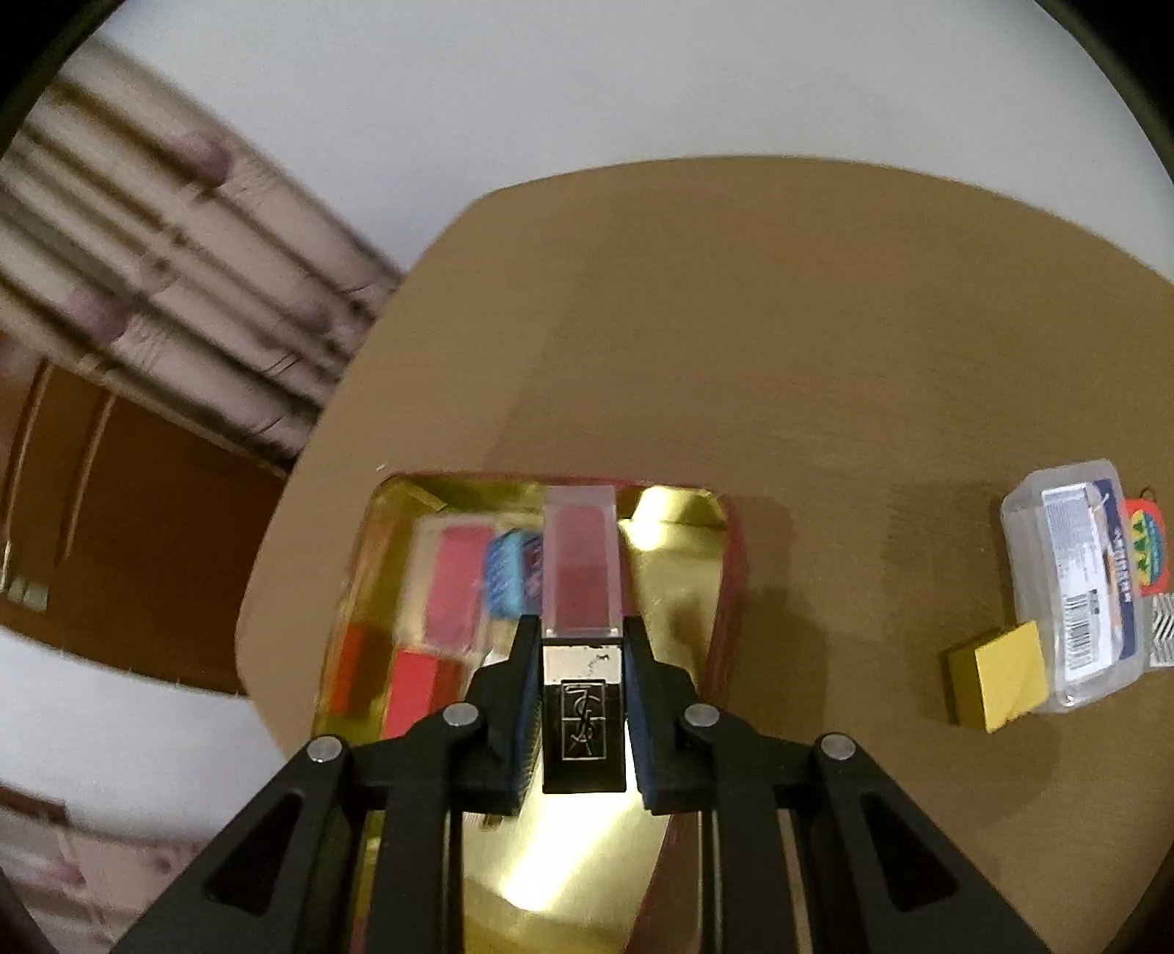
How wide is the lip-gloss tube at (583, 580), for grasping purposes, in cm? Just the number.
1.9
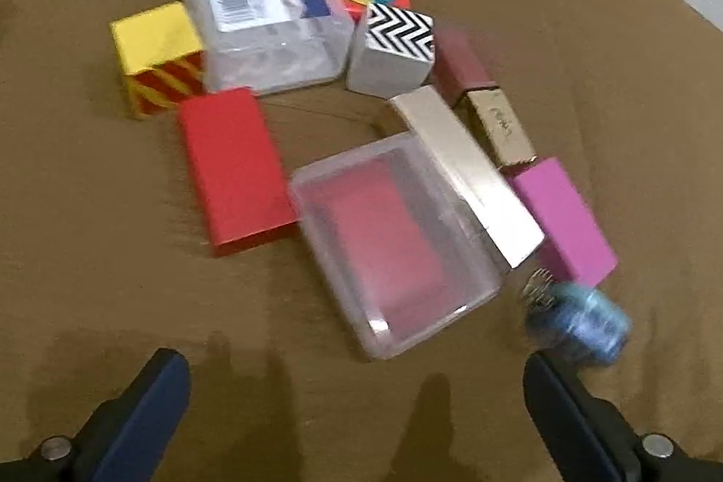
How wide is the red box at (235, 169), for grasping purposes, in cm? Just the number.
3.2
